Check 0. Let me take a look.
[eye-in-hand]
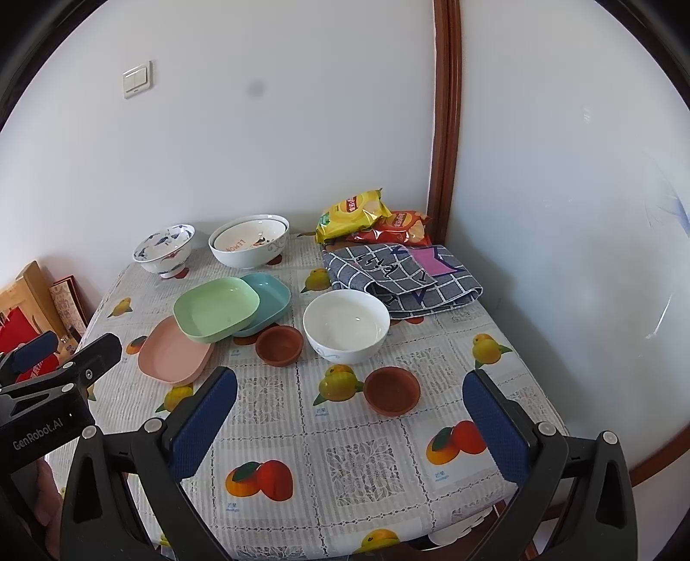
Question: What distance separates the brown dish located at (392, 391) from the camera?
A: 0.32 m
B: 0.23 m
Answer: A: 0.32 m

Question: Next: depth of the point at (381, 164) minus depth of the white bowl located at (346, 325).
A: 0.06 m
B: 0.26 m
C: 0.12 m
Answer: B: 0.26 m

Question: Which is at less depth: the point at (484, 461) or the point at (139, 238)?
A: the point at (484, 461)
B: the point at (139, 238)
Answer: A: the point at (484, 461)

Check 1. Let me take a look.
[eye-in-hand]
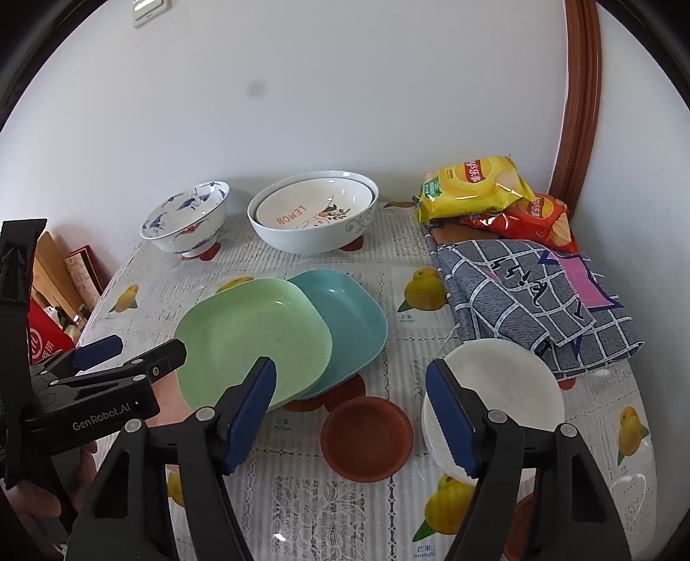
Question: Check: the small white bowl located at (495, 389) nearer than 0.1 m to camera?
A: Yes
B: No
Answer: B: No

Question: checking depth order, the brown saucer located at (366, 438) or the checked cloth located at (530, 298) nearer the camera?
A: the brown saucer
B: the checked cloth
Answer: A: the brown saucer

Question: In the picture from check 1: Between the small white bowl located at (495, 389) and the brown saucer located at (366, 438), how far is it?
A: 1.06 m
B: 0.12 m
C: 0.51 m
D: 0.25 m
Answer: B: 0.12 m

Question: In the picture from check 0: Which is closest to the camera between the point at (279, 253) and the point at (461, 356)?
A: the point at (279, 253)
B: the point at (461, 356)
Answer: B: the point at (461, 356)

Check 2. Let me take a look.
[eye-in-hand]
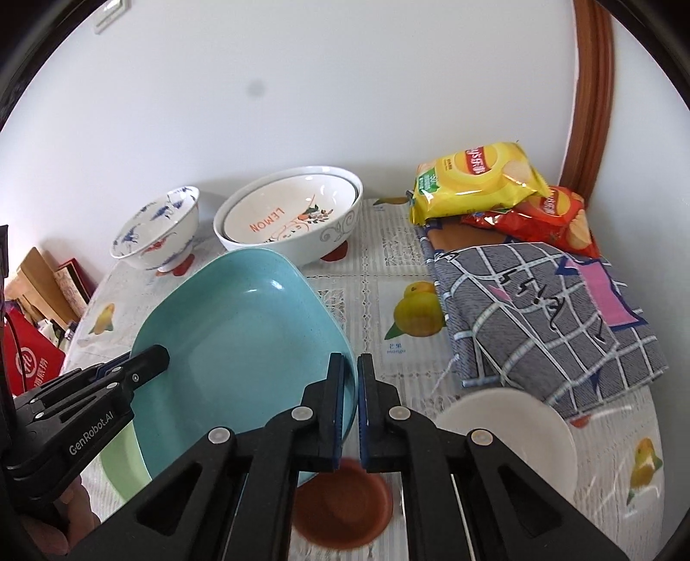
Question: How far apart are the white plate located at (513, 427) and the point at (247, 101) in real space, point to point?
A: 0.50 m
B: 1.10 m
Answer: A: 0.50 m

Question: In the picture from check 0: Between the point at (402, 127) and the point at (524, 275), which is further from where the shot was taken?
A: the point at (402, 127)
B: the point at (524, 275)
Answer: A: the point at (402, 127)

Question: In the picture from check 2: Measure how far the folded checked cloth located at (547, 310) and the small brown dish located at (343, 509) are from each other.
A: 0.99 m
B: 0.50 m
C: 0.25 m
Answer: C: 0.25 m

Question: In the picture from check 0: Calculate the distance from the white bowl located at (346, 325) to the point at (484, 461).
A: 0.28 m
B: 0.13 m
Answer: A: 0.28 m

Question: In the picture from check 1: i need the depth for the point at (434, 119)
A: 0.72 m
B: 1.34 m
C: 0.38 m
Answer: C: 0.38 m

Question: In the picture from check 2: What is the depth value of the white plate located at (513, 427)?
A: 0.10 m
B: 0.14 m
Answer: B: 0.14 m

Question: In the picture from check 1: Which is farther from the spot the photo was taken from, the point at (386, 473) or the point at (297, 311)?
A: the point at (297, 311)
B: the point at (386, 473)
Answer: A: the point at (297, 311)

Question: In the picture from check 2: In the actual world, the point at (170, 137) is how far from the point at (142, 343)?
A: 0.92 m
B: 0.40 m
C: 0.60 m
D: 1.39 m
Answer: B: 0.40 m

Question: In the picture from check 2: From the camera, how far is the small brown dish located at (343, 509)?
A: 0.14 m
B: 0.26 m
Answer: A: 0.14 m

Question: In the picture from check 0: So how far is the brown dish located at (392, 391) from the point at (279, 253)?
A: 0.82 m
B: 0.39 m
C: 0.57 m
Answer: B: 0.39 m

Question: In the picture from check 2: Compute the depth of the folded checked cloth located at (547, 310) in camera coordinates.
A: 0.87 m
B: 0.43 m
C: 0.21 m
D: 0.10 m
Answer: C: 0.21 m

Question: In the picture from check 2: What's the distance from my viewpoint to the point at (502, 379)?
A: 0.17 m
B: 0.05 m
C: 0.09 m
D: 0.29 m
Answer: A: 0.17 m

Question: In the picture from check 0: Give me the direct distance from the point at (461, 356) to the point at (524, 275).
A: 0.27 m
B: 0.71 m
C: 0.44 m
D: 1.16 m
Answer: A: 0.27 m

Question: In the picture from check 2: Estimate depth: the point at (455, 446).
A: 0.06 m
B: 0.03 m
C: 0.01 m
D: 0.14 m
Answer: A: 0.06 m

